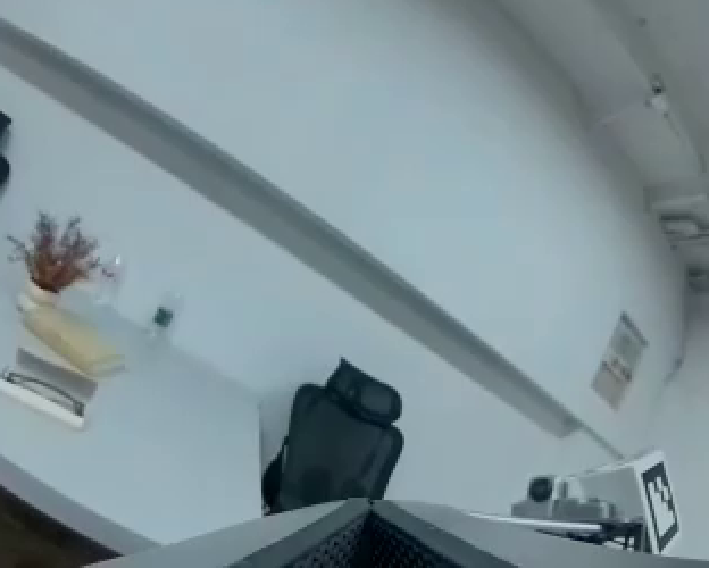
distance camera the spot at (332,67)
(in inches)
52.1 inches

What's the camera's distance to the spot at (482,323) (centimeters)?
148.9 centimeters

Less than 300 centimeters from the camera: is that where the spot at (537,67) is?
yes

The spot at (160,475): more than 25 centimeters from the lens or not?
yes

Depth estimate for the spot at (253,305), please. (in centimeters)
135.3 centimeters

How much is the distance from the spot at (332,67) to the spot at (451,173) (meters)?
0.664 meters

